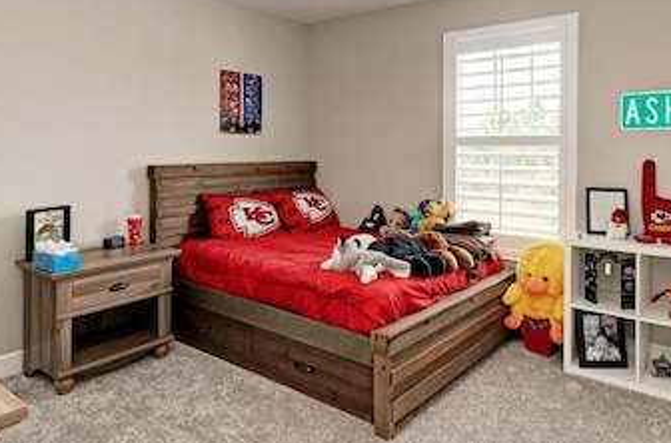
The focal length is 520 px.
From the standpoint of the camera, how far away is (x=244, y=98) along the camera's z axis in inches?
167

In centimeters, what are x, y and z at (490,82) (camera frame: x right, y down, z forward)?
(112, -100, 353)

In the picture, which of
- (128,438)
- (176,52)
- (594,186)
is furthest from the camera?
(176,52)

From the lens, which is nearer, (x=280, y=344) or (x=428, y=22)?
(x=280, y=344)

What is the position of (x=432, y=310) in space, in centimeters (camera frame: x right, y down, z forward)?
(51, 43, 268)

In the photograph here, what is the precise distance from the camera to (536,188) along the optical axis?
3396 mm

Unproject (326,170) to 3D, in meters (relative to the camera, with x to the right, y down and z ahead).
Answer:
(-0.05, -0.48, 4.74)

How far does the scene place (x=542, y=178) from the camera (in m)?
3.36

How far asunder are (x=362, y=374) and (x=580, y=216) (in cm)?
171

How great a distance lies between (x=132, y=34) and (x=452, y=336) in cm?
280

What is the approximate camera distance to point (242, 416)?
8.92ft

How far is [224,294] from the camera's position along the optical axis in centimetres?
332

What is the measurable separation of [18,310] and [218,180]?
1438 mm

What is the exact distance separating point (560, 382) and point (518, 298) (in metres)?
0.54

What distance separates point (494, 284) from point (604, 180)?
94 cm

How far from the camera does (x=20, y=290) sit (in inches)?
132

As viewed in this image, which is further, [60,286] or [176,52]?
[176,52]

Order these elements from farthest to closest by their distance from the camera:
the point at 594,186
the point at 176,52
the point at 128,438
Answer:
the point at 176,52, the point at 594,186, the point at 128,438

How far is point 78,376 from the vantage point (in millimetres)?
3201

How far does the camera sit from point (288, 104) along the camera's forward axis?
15.2ft

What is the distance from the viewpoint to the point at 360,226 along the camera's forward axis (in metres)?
4.43

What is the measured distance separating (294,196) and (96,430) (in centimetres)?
218

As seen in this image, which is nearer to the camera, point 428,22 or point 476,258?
point 476,258
